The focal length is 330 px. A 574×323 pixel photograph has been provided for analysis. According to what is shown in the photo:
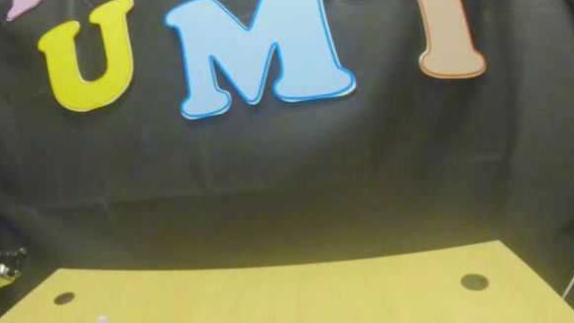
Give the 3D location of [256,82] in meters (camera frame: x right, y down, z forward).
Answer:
(-0.056, -0.175, 0.602)

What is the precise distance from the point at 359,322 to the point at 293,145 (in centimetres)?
37.4

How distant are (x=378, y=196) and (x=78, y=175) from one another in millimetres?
697

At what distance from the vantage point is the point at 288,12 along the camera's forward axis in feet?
1.850

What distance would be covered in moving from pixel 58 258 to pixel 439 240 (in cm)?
99.9

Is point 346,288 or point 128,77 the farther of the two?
point 128,77

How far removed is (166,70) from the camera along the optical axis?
62.5 cm

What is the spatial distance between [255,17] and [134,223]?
58.4cm

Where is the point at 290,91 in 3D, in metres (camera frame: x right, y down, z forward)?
(0.010, -0.151, 0.593)

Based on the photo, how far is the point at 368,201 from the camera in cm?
60.6

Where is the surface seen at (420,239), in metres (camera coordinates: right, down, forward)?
(0.280, 0.170, 0.602)

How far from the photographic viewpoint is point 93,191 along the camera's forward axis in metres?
0.677

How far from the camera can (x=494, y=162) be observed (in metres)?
0.545

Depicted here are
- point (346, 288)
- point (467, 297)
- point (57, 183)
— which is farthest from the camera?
point (57, 183)

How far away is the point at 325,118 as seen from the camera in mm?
591

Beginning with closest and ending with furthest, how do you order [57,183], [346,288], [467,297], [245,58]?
1. [467,297]
2. [346,288]
3. [245,58]
4. [57,183]

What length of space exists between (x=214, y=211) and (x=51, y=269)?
2.014 ft

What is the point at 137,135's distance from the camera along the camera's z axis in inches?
25.61

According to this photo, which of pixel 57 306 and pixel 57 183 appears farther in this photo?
pixel 57 183

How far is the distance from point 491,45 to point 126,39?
770 millimetres

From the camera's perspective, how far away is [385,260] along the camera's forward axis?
0.578 metres

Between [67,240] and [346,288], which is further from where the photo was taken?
[67,240]

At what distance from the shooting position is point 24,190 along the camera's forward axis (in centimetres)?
69.6
